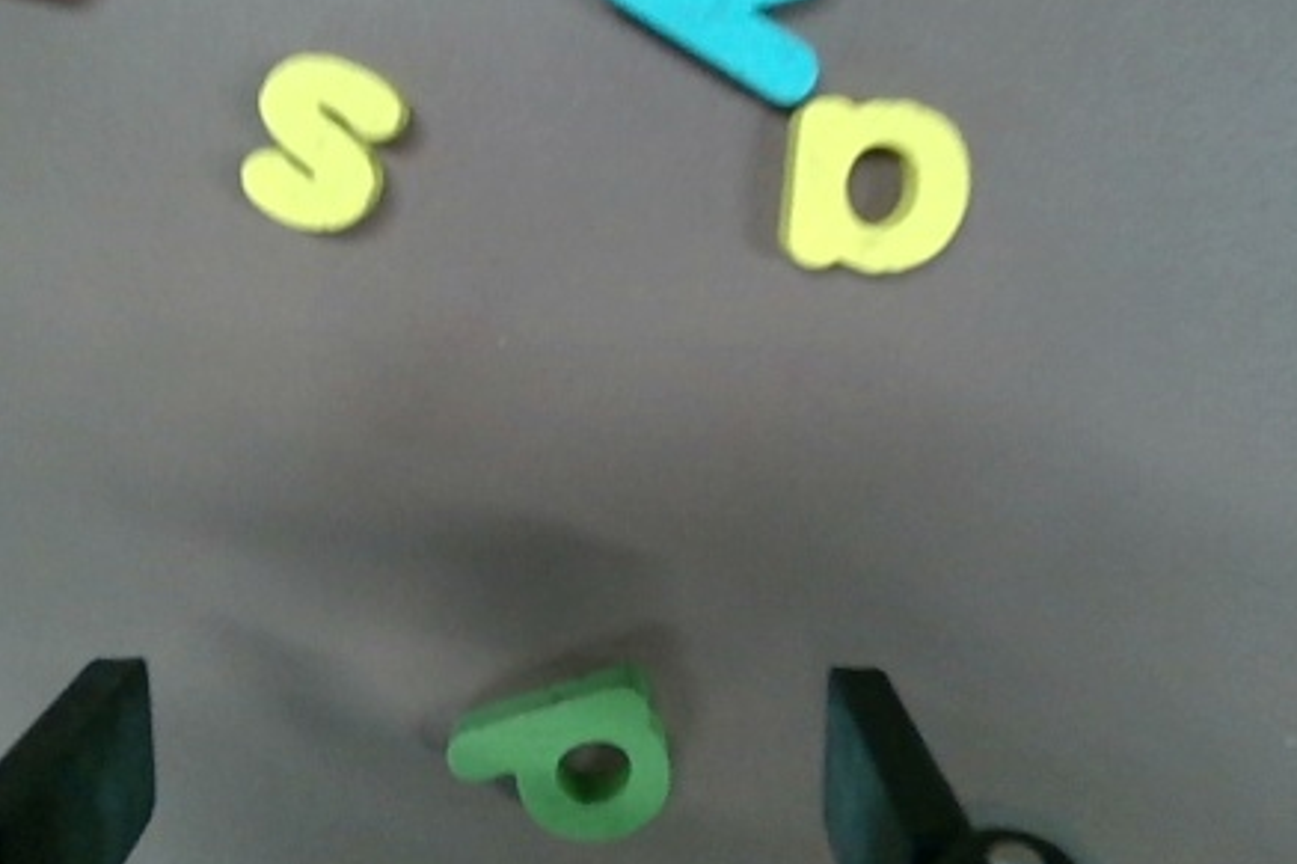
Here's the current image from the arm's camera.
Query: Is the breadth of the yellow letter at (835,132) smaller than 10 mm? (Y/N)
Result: N
